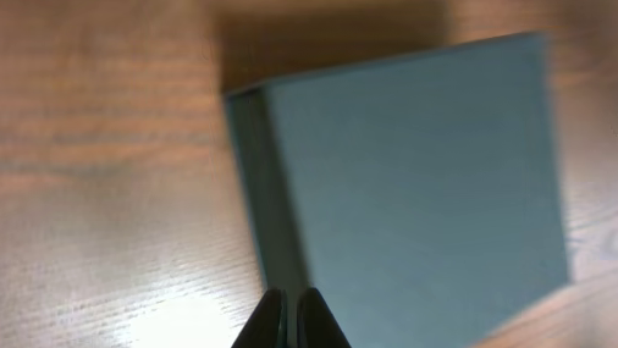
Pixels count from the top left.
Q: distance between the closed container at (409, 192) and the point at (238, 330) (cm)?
15.5cm.
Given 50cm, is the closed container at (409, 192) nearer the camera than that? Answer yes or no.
Yes.
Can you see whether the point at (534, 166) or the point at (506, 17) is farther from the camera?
The point at (506, 17).
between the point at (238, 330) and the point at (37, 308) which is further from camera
The point at (238, 330).
